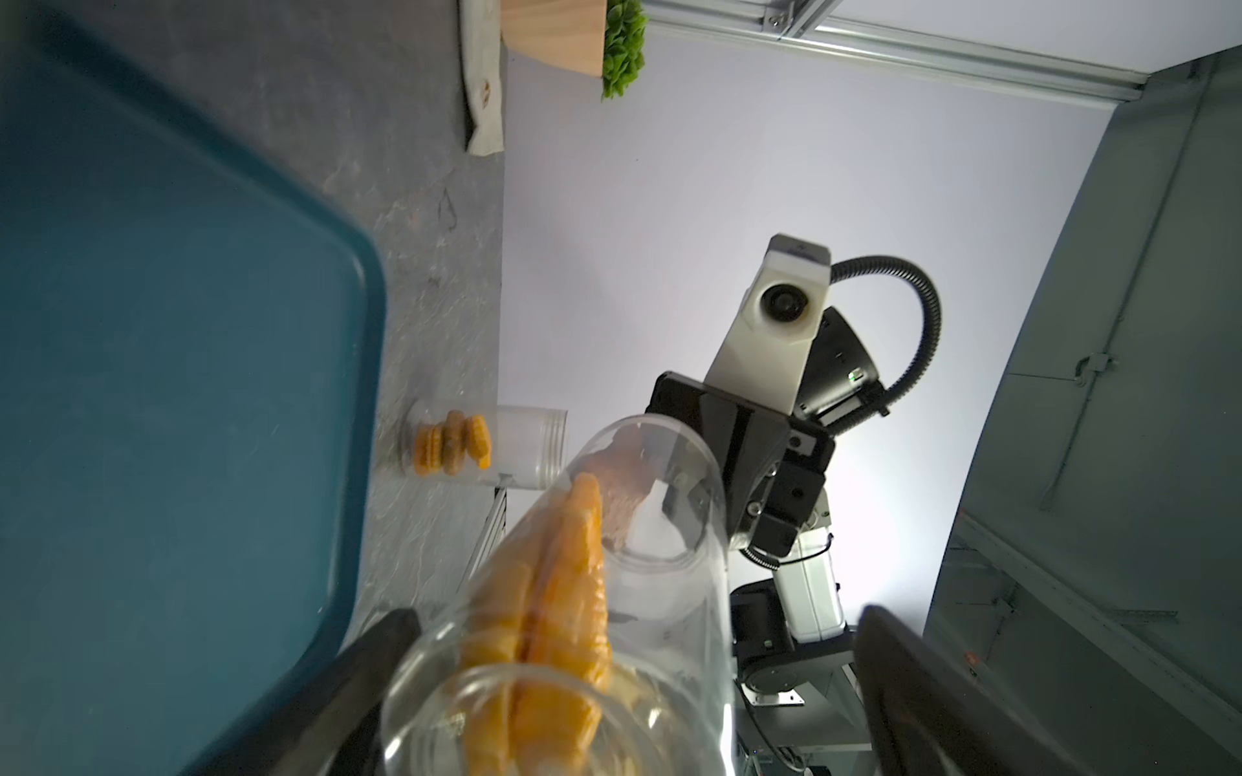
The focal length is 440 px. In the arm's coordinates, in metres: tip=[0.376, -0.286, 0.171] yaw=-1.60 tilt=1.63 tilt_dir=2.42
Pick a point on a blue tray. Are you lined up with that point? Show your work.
Blue tray: pixel (191, 292)
Where the gripper would land if lowered vertically: left of the image
Offset right in the image ~ -0.025 m (measured parallel to the ground, though from here the point appears right of the landing spot)
Offset up in the image ~ -0.091 m
Image right, in the arm's axes = (cos(yaw), sin(yaw)) = (cos(-1.60), sin(-1.60)) = (-0.029, -1.000)
Image up, in the arm's axes = (-sin(yaw), cos(yaw)) = (1.000, -0.029)
Move = offset right * image right + offset up * image up = -0.025 * (-0.029, -1.000) + (-0.091) * (1.000, -0.029) = (-0.090, 0.028) m
New position = tip + move = (0.376, -0.286) + (-0.090, 0.028) = (0.286, -0.258) m
Length of the move = sqrt((-0.090)**2 + 0.028**2) = 0.094 m
Lined up (within 0.02 m)? 0.094 >= 0.02, so no
